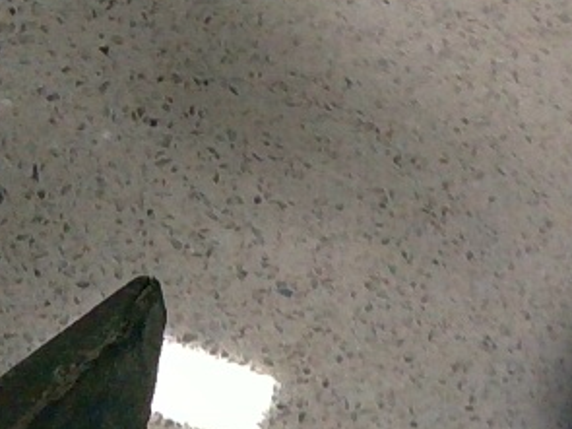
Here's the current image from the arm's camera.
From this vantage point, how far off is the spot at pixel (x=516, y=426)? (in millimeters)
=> 257 millimeters
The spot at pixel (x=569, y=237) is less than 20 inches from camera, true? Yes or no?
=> yes
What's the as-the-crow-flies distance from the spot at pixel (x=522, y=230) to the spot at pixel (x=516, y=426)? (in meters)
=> 0.066 meters
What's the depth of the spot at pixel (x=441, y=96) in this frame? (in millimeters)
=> 242 millimeters
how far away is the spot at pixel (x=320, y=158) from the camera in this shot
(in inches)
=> 9.1 inches
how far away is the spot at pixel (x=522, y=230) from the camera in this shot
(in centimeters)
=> 25.4 centimeters
